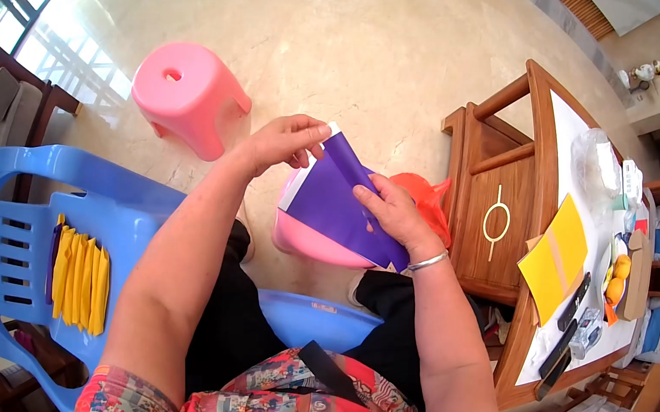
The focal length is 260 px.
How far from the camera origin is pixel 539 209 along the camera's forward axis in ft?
1.35

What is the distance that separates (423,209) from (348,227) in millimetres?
357

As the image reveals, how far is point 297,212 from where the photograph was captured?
1.864 ft

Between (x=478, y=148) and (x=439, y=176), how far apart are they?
21.8cm

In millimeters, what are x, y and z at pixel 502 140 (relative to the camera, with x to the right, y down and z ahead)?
(607, -235, 764)

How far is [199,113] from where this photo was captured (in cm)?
68.7

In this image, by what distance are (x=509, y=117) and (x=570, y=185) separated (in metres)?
0.83

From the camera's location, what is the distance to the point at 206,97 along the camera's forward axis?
0.65 m

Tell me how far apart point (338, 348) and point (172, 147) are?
0.95m

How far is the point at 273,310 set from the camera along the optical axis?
49.7 centimetres

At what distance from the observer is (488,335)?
712 mm

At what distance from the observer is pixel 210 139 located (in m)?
0.80

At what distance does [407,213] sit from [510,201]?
0.36 metres

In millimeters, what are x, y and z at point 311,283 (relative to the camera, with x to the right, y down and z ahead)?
(-62, 254, 845)

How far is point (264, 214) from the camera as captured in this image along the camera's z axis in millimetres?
857

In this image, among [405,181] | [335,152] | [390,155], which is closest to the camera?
[335,152]

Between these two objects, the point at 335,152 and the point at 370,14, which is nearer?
the point at 335,152

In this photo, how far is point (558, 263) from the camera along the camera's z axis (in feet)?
1.25

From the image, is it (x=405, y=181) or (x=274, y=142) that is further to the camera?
(x=405, y=181)

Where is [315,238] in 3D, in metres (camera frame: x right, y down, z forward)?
(-0.033, 0.071, 0.577)

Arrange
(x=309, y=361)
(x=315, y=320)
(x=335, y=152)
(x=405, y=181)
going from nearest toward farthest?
1. (x=309, y=361)
2. (x=335, y=152)
3. (x=315, y=320)
4. (x=405, y=181)

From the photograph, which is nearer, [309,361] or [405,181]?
[309,361]

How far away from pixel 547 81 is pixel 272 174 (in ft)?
2.95
